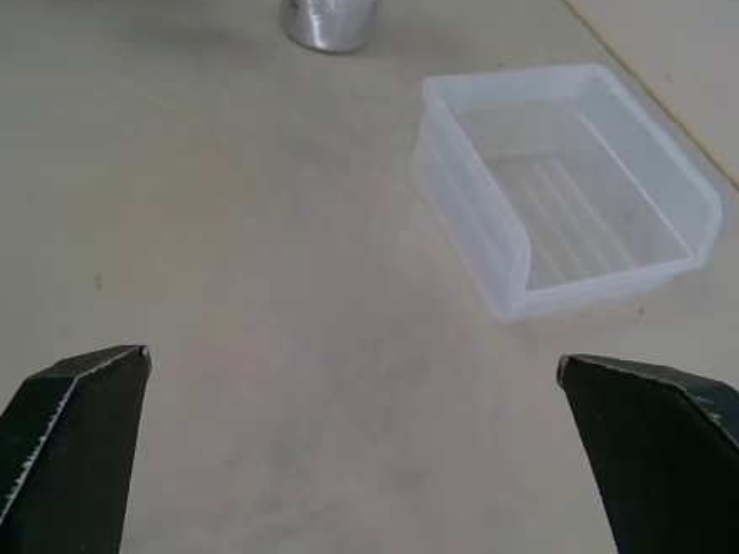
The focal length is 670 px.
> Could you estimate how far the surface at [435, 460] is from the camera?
The surface at [435, 460] sits about 23.0 centimetres away.
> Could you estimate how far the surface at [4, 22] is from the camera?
The surface at [4, 22] sits about 31.1 centimetres away.
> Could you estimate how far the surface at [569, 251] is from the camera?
The surface at [569, 251] sits about 31.4 centimetres away.
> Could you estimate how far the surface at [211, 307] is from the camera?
The surface at [211, 307] sits about 24.4 centimetres away.
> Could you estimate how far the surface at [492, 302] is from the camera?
The surface at [492, 302] sits about 28.0 centimetres away.
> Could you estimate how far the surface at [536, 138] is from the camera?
The surface at [536, 138] sits about 34.4 centimetres away.
